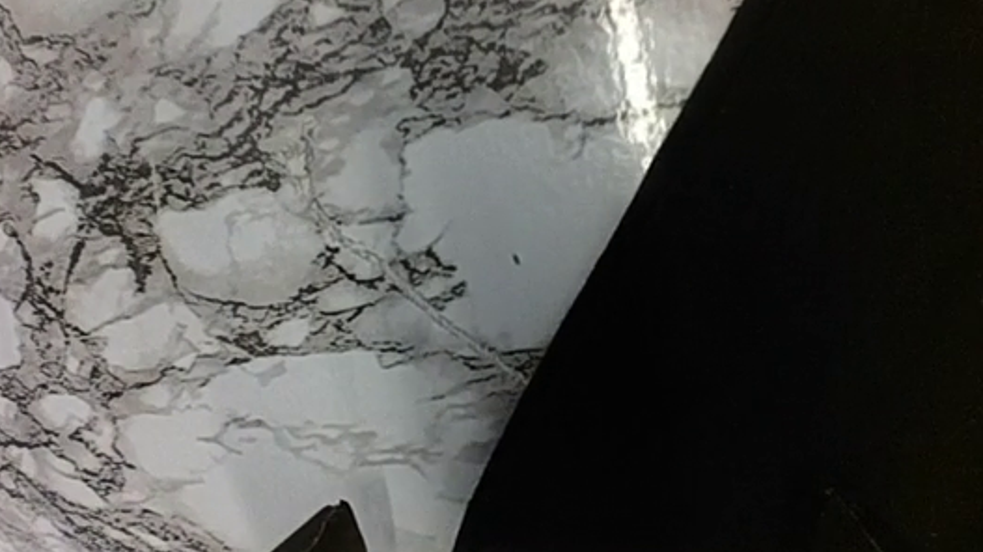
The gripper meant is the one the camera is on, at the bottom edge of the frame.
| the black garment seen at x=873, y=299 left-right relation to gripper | right |
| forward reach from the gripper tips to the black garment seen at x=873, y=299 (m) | 0.030 |
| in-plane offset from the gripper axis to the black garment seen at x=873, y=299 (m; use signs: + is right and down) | 0.053, -0.028 |
